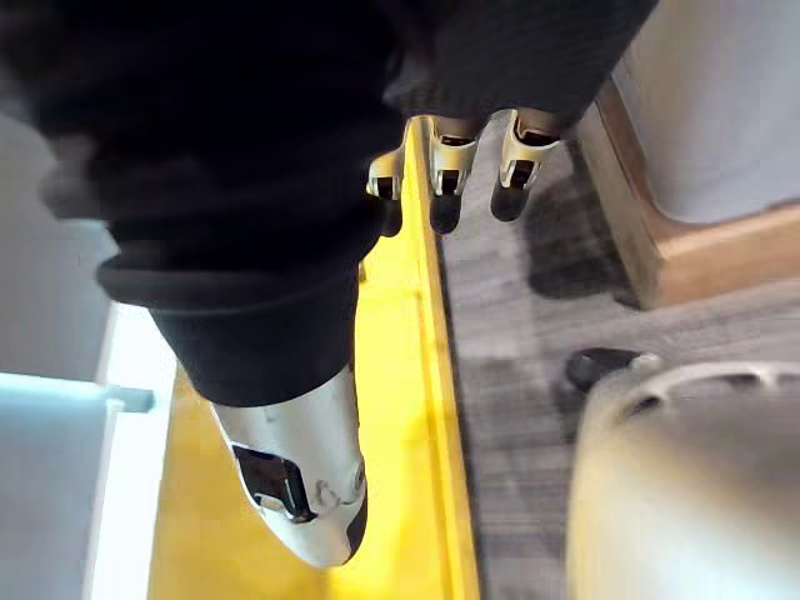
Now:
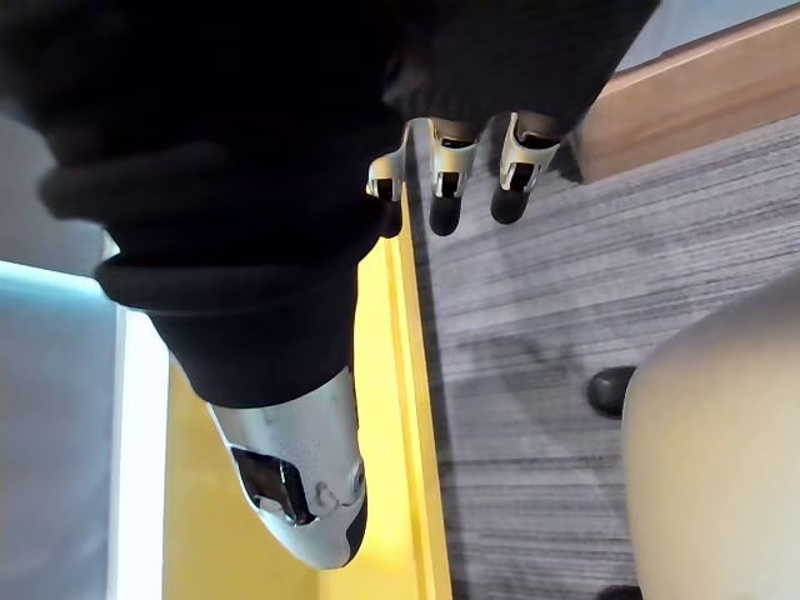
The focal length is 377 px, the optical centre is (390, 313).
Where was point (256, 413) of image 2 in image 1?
on the gripper
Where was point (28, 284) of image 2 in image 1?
[79, 401]
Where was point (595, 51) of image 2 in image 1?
on the gripper
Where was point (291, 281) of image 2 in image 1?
on the gripper
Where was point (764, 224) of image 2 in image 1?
out of view
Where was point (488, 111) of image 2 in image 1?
on the gripper
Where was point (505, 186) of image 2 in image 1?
on the gripper
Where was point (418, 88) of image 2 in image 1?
on the gripper
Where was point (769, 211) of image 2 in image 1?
out of view
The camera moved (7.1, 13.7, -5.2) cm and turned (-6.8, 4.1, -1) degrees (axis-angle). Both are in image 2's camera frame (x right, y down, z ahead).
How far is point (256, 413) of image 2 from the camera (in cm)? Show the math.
Same point in image 1: it moves with the camera, so can't triangulate
Depth ≈ 5.4 cm
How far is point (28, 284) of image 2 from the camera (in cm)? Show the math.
Same point in image 1: (79, 401)
Lens distortion: small
Corrected for the turn = (79, 401) rotated by (6.8, -4.1, 1) degrees = (37, 353)
Shift in y = 353 − 284 = 69 px
Pixels from centre = 353 − 313 = 40 px
Depth = (focal length × move down − pixels from centre × move ahead) / shift = (377 × 13.7 − 40 × (-5.2)) / 69 = (5164.9 − (-208)) / 69 = 5372.9 / 69 = 77.9 cm
